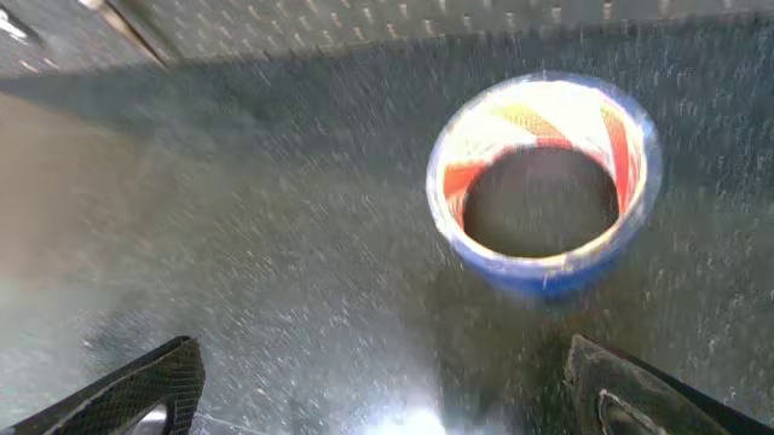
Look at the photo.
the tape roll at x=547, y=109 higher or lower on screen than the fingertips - higher
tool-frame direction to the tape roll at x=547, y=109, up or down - up
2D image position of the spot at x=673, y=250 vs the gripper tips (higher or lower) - higher
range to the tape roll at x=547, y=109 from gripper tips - 13.8 centimetres
